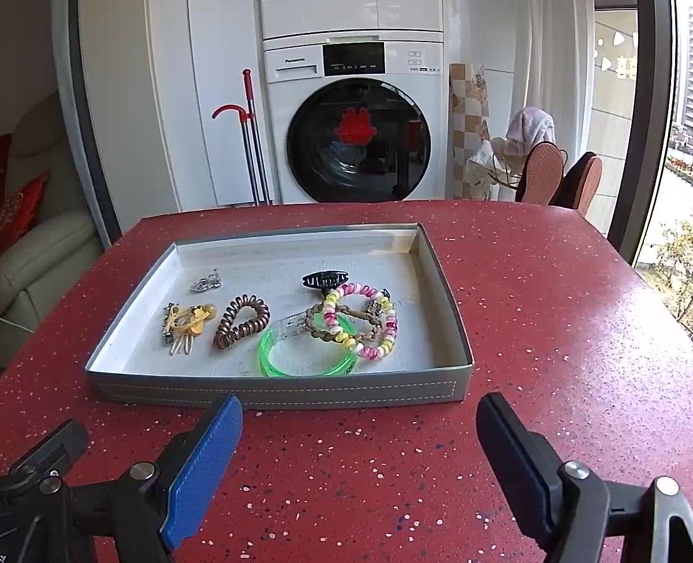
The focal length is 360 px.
what depth is the spot at pixel (x=529, y=49) at
A rough figure will do. -> around 850 millimeters
Of the two, the spot at pixel (x=197, y=273) and the spot at pixel (x=407, y=77), which one is farther back? -> the spot at pixel (x=407, y=77)
Which is farther away in this picture, the spot at pixel (x=253, y=555) or the spot at pixel (x=543, y=92)? -> the spot at pixel (x=543, y=92)
how far away is the spot at pixel (x=407, y=77) from the spot at pixel (x=529, y=49)
A rough figure will do. -> around 427 millimeters
By how much does the camera's distance to the spot at pixel (x=226, y=34) exceed its distance to the spot at pixel (x=410, y=544)? A rough figure will do. -> around 806 millimeters
